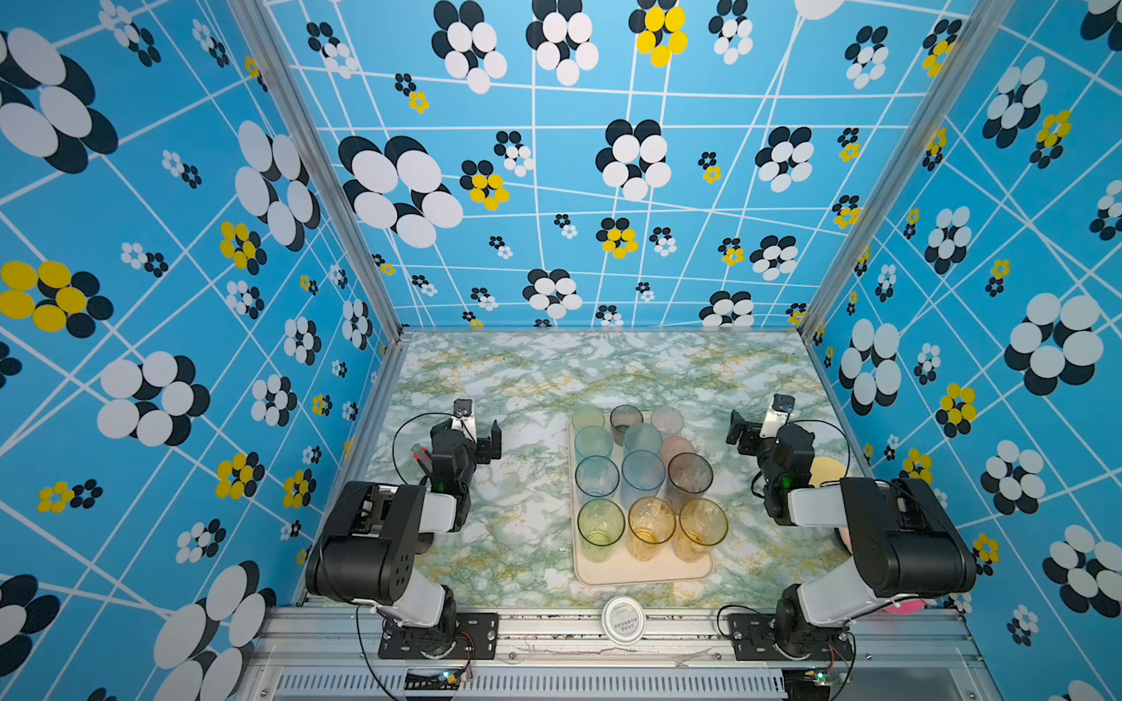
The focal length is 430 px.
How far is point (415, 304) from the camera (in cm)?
120.9
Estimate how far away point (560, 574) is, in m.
0.823
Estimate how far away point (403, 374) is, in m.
1.131
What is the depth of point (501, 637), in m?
0.764
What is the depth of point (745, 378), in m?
1.122
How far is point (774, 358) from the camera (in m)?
1.167
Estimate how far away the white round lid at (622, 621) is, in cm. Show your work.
Endpoints: (605, 638), (639, 604)
Actual span ≈ 7.5 cm
Apparent span = √((639 − 605)² + (638 − 604)²) = 48 px
Distance from the camera = focal length × actual span ÷ apparent span = 430 × 7.5 ÷ 48 = 67.2 cm
